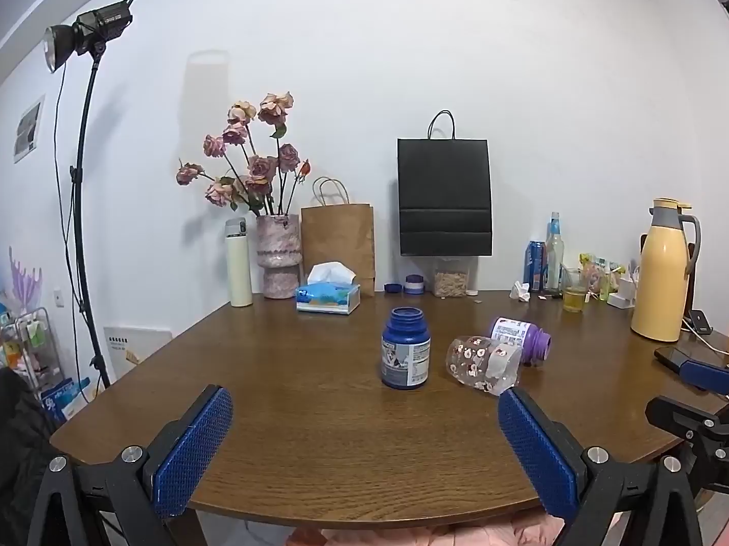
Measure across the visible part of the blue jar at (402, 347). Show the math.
True size ≈ 6.1 cm
Endpoints: (381, 347), (429, 348)
Size in the image = √((429 - 381)² + (348 - 347)²) = 48 px
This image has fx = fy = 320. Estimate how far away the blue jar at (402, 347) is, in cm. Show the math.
Depth = focal length × true size / size in the image = 320 × 6.1 / 48 = 40.7 cm
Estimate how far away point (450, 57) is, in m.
0.781
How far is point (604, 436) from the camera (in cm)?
24.8
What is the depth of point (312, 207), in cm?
87.8
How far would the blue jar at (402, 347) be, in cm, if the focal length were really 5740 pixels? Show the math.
Depth = focal length × true size / size in the image = 5740 × 6.1 / 48 = 729.5 cm
